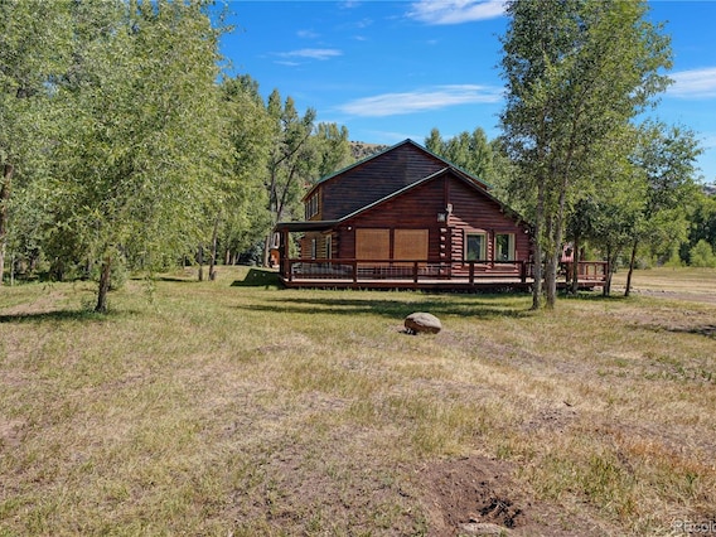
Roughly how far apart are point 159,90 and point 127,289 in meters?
12.1

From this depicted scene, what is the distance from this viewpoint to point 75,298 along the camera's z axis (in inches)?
677

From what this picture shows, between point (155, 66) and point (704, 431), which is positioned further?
point (155, 66)

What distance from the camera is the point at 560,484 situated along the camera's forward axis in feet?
15.3

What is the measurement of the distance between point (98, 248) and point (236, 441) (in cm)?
869

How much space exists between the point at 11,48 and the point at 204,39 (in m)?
9.92

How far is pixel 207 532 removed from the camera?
12.6ft

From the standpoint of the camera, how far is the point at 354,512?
415 centimetres

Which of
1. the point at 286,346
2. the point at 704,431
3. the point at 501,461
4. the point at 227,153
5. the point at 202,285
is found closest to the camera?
the point at 501,461

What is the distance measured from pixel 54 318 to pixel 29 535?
1008 centimetres

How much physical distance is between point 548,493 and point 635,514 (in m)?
0.68

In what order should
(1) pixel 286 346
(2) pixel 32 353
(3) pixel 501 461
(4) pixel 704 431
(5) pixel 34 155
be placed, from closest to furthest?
(3) pixel 501 461 < (4) pixel 704 431 < (2) pixel 32 353 < (1) pixel 286 346 < (5) pixel 34 155

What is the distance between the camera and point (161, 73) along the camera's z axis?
41.1 feet

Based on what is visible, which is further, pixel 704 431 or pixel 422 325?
pixel 422 325

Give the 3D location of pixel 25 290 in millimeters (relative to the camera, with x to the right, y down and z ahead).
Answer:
(-13202, 878, 19690)

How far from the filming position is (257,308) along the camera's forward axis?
17.2m

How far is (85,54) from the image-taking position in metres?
17.1

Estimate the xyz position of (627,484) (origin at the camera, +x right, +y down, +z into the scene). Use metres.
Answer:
(2.51, 2.01, 4.69)

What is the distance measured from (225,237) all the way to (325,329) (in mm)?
38534

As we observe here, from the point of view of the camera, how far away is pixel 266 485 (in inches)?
179

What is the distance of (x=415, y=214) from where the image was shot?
2853 cm

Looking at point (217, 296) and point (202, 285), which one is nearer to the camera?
point (217, 296)

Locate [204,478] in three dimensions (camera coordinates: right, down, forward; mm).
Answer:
(-1419, 1942, 4607)
